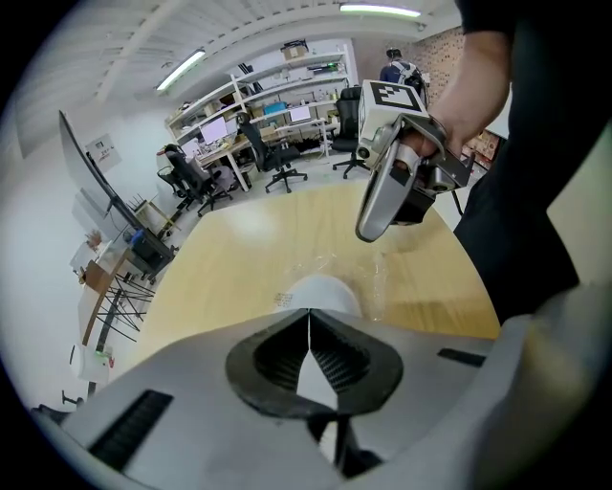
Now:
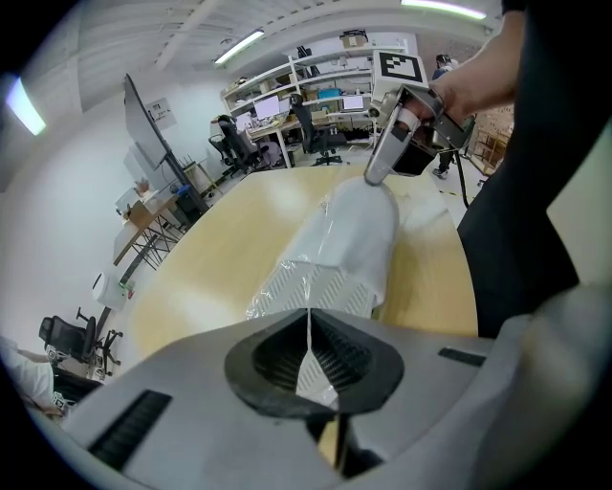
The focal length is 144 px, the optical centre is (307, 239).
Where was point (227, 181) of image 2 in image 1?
[183, 215]
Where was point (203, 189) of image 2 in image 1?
[159, 229]
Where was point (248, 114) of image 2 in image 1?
[195, 140]
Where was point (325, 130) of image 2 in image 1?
[277, 146]
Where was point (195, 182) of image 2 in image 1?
[149, 222]
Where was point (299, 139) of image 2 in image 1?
[251, 158]
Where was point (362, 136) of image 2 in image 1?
[313, 145]
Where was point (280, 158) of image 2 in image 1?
[235, 181]
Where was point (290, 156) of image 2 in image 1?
[245, 177]
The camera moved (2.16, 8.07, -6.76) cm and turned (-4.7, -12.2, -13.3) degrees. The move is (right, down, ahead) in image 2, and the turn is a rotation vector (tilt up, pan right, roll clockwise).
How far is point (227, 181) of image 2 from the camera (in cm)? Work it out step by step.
Same point in image 1: (183, 215)
Lens distortion: too large to triangulate
Estimated depth ≈ 288.9 cm
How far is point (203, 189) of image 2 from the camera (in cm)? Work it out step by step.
Same point in image 1: (159, 229)
Lens distortion: too large to triangulate
Estimated depth ≈ 253.8 cm
